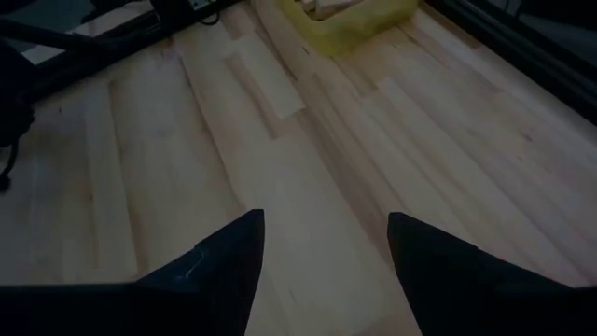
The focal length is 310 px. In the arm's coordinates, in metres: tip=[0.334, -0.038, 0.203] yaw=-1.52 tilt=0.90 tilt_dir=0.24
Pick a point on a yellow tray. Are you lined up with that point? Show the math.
Yellow tray: pixel (334, 34)
Spot straight below the gripper: (363, 296)
Error right in the picture ≈ -0.006 m
Error up in the picture ≈ 0.333 m
Picture right, in the arm's axes = (cos(yaw), sin(yaw)) = (cos(-1.52), sin(-1.52)) = (0.051, -0.999)
Picture up, in the arm's axes = (-sin(yaw), cos(yaw)) = (0.999, 0.051)
Move = error right × picture right + error up × picture up = -0.006 × (0.051, -0.999) + 0.333 × (0.999, 0.051) = (0.332, 0.023) m
Goal = tip + move = (0.334, -0.038) + (0.332, 0.023) = (0.666, -0.015) m
Length of the move = √(0.332² + 0.023²) = 0.333 m
Lined up (within 0.02 m)? 0.333 ≥ 0.02, so no
